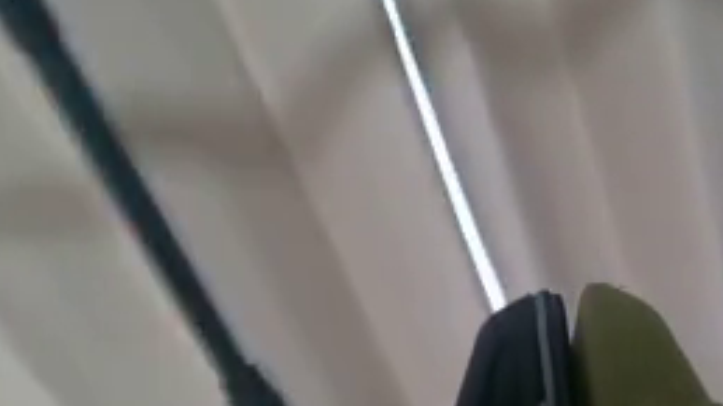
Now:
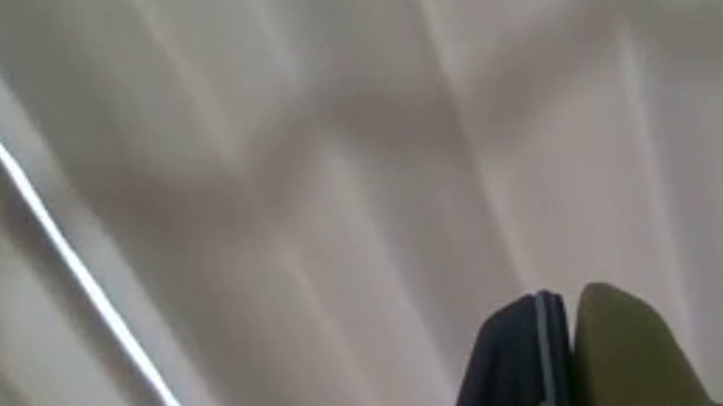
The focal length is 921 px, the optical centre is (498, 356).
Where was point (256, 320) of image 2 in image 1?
[544, 155]
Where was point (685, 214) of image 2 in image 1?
out of view
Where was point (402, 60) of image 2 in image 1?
out of view
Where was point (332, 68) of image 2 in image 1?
out of view
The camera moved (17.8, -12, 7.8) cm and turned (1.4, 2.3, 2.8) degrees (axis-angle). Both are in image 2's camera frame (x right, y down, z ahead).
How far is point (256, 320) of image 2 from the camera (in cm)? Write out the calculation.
In image 1: (544, 155)
Lens distortion: small
Corrected for the turn = (544, 155) rotated by (-1.4, -2.3, -2.8) degrees = (498, 178)
Disparity in x = 498 - 256 = 242 px
Pixels from centre = 498 - 498 = 0 px
Depth = (focal length × move right - pixels from centre × move ahead) / disparity = (921 × 17.8 - 0 × 7.8) / 242 = (16393.8 - 0) / 242 = 16393.8 / 242 = 67.7 cm
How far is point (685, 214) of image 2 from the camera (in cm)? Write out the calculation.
In image 1: out of view, so can't triangulate
Depth by eye ≈ 66.5 cm
